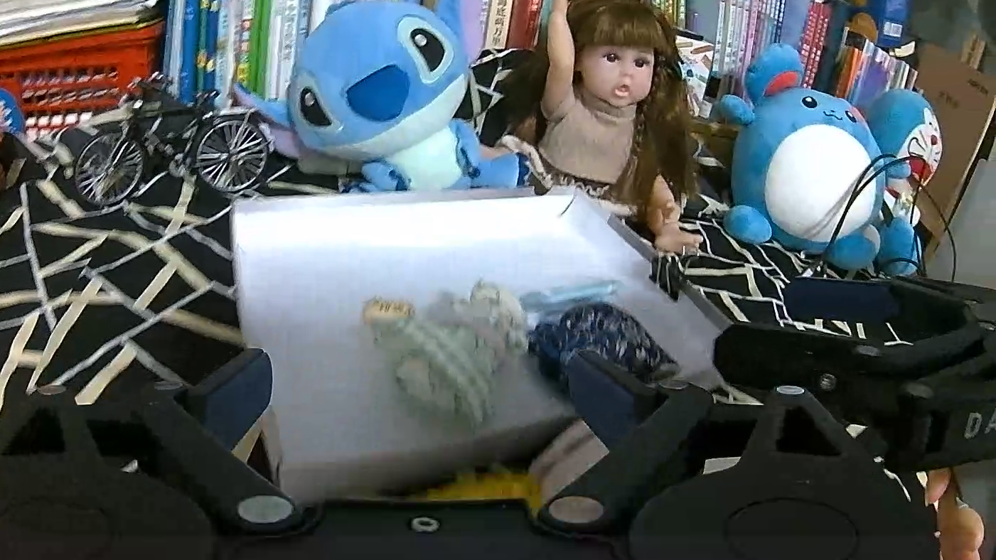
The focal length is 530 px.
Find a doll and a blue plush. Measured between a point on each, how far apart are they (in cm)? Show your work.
Doll: at (598, 101), depth ≈ 45.7 cm
Blue plush: at (377, 89), depth ≈ 37.4 cm
Offset across the image ≈ 19.4 cm
Depth offset = 45.7 − 37.4 = 8.3 cm
Distance = √(offset across the image² + depth offset²) = √(19.4² + 8.3²) = 21.1 cm
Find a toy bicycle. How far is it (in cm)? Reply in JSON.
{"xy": [223, 146], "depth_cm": 43.7}
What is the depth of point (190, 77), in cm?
44.0
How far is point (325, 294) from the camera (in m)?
0.337
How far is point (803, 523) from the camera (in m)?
0.045
